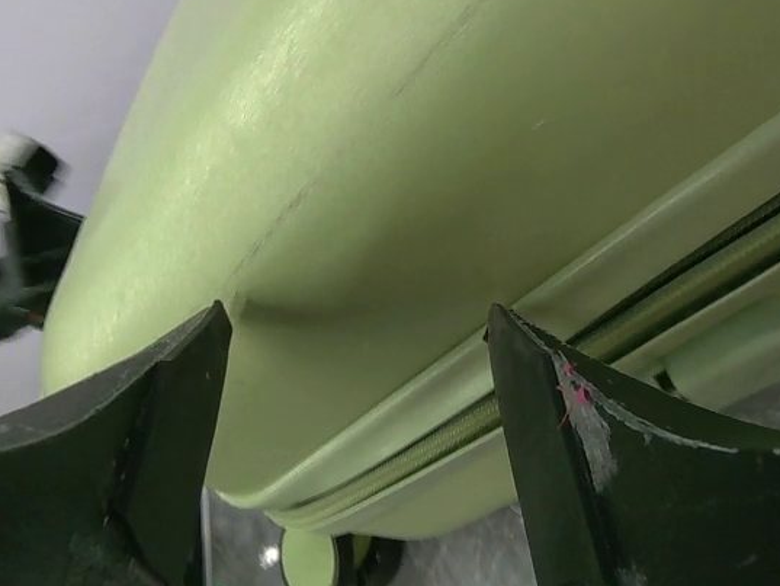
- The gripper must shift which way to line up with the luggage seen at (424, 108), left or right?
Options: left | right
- right
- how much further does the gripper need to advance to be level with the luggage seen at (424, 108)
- 1.6 cm
